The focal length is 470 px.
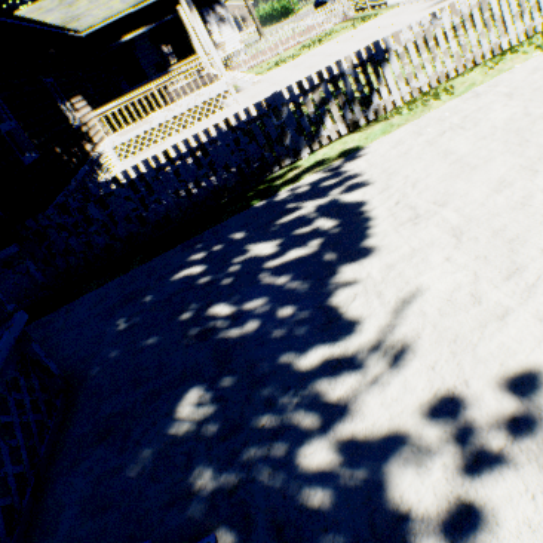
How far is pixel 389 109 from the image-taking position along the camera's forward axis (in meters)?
8.30

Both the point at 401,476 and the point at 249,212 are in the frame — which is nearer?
the point at 401,476

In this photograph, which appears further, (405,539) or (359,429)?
(359,429)

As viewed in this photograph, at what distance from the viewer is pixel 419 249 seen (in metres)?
4.56

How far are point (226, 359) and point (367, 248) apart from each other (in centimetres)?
183

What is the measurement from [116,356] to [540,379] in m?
4.34

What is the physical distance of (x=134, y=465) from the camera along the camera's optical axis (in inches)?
160

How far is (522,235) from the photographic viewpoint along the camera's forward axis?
13.2 feet

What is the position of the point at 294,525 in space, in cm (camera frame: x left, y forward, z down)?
(-14, 299, 144)

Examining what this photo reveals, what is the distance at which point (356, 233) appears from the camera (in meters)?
5.37

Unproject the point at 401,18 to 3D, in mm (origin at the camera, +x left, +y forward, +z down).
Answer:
(-5249, 17656, -10217)

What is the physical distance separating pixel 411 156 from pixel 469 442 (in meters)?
4.47

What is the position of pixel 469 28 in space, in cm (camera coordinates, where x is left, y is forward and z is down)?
(-361, 793, -442)

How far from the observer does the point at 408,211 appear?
206 inches

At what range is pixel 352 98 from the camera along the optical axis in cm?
810

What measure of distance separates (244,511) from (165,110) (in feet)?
51.8

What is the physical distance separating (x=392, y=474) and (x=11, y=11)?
68.9m

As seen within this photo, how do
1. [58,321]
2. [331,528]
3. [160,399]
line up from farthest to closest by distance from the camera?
[58,321] → [160,399] → [331,528]

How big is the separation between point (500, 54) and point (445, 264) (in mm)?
6243

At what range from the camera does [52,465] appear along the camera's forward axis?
180 inches

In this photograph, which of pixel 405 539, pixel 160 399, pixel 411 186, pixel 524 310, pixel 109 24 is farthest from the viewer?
pixel 109 24

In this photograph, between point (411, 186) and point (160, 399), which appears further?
point (411, 186)

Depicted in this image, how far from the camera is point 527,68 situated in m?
7.10
